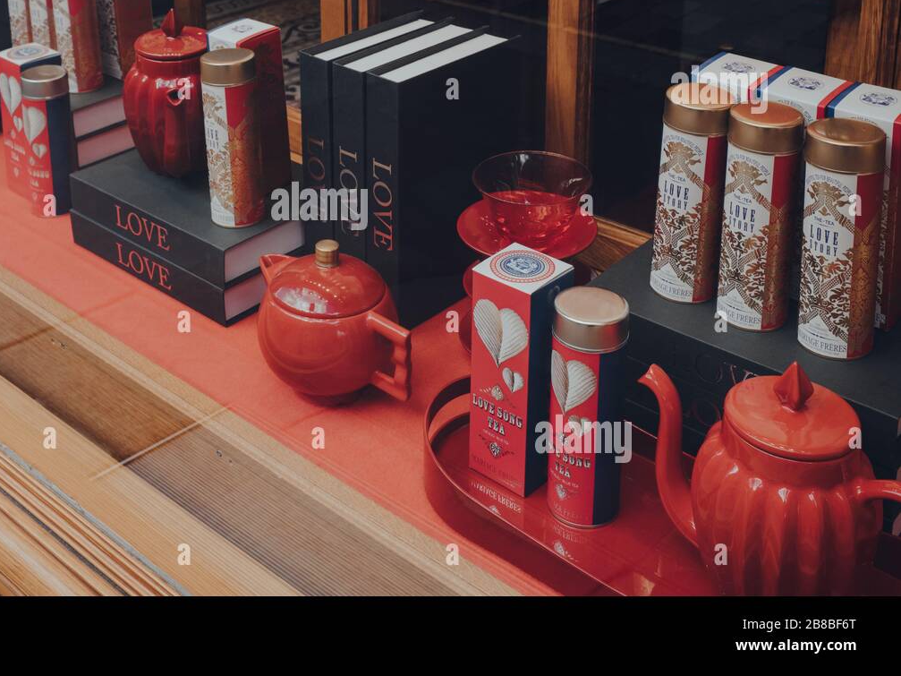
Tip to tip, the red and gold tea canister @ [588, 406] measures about 0.16 metres.
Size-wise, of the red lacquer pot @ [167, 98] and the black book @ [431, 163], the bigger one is the black book.
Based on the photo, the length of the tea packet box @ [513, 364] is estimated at 0.17 metres.
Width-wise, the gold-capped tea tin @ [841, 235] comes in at 0.05 metres.
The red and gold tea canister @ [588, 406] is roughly 0.05 metres across.
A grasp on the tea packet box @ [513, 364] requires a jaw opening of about 0.05 metres.
